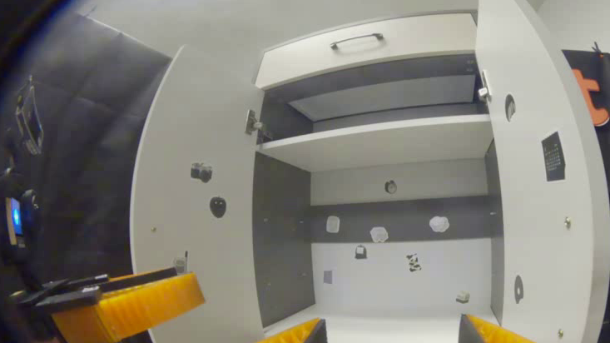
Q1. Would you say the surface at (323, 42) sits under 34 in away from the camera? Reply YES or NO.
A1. YES.

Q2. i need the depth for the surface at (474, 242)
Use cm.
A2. The camera is 50.8 cm from the surface at (474, 242).

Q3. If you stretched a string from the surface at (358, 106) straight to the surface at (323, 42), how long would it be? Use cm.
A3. Just about 22.0 cm.

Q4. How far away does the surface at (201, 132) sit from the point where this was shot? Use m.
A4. Approximately 0.451 m.

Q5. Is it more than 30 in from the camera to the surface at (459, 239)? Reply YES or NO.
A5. NO.

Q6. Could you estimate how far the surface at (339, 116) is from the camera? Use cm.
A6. Maybe 73.7 cm.

